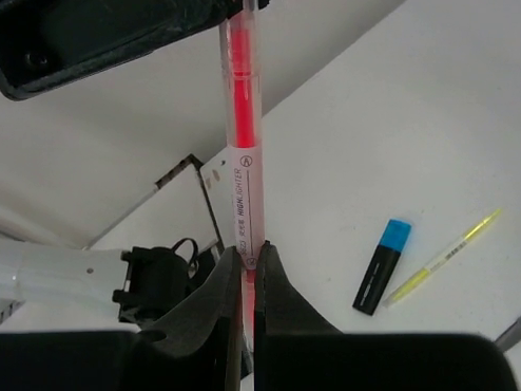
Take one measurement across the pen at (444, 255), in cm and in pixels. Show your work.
Physical span ≈ 14.7 cm
Endpoints: (385, 306), (499, 209)
Span in the image = √((499 - 385)² + (306 - 209)²) = 150 px
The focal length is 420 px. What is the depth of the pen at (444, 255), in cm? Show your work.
Depth = focal length · physical span / span in the image = 420 · 14.7 / 150 = 41.2 cm
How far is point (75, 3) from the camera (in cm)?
11.2
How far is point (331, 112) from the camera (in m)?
0.608
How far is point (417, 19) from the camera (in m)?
0.599
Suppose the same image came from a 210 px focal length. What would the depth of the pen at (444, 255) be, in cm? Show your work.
Depth = focal length · physical span / span in the image = 210 · 14.7 / 150 = 20.6 cm
